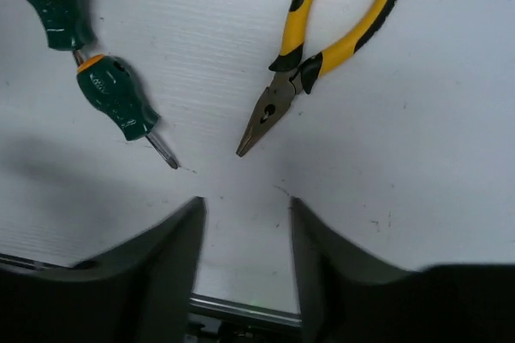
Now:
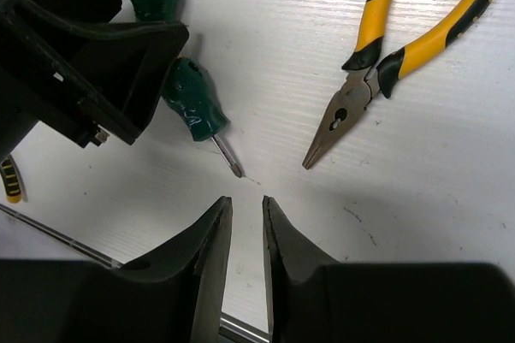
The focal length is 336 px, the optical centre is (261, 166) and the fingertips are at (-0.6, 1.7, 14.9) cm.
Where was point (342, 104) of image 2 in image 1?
[271, 101]
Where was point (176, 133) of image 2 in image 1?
[100, 129]
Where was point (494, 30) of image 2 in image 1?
[388, 39]
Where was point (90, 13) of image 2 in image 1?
out of view
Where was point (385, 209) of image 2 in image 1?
[307, 183]
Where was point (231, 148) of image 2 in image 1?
[164, 141]
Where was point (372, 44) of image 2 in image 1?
[295, 50]
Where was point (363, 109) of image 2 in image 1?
[288, 105]
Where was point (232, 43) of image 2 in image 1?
[156, 41]
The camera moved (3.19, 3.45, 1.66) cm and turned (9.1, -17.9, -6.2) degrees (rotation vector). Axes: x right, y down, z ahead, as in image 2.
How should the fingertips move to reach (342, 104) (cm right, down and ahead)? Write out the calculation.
Match in image 1: (271, 101)
Lens distortion: small
Corrected for the turn = (271, 101) rotated by (-9.1, 17.9, 6.2) degrees = (384, 161)
Parallax in y = 161 − 104 = 57 px
Pixels from centre = 161 − 166 = -5 px
Depth = (focal length × move down − pixels from centre × move ahead) ÷ parallax = (336 × 3.45 − (-5) × 1.66) ÷ 57 = (1159.2 − (-8.3)) ÷ 57 = 1167.5 ÷ 57 = 20.5 cm
Right of the camera = (x − centre x) × depth ÷ focal length = (342 − 261) × 20.5 ÷ 336 = 4.9 cm
Down from the camera = (y − centre y) × depth ÷ focal length = (104 − 166) × 20.5 ÷ 336 = -3.8 cm
From the fingertips = (right, down, depth) − fingertips = (4.9, -3.8, 20.5) − (-0.6, 1.7, 14.9) = (5.5, -5.5, 5.6) cm
Between the fingers? no
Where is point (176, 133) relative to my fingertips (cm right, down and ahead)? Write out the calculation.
Match in image 1: (100, 129)
Lens distortion: small
Corrected for the turn = (100, 129) rotated by (-9.1, 17.9, 6.2) degrees = (218, 174)
Parallax in x = 218 − 176 = 42 px
Pixels from centre = 218 − 261 = -43 px
Depth = (focal length × move right − pixels from centre × move ahead) ÷ parallax = (336 × 3.19 − (-43) × 1.66) ÷ 42 = (1071.84 − (-71.38)) ÷ 42 = 1143.22 ÷ 42 = 27.2 cm
Right of the camera = (x − centre x) × depth ÷ focal length = (176 − 261) × 27.2 ÷ 336 = -6.9 cm
Down from the camera = (y − centre y) × depth ÷ focal length = (133 − 166) × 27.2 ÷ 336 = -2.7 cm
From the fingertips = (right, down, depth) − fingertips = (-6.9, -2.7, 27.2) − (-0.6, 1.7, 14.9) = (-6.3, -4.4, 12.3) cm
Between the fingers? no
